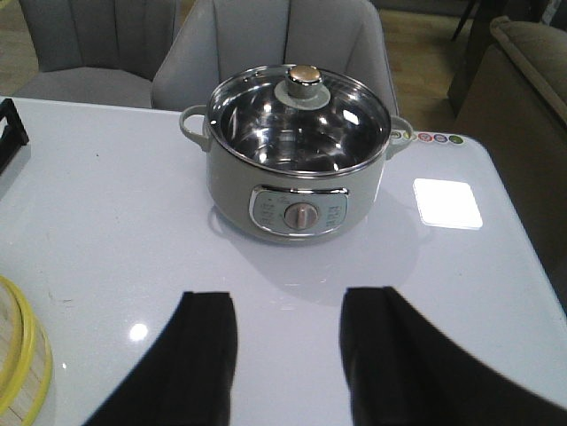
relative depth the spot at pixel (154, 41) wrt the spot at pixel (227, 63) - 41.6 cm
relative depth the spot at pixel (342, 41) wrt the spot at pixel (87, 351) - 37.8 cm
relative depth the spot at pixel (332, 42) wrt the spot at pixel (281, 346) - 35.6 cm
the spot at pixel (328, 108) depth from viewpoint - 54.2 cm
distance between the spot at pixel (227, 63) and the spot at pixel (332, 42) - 21.2 cm
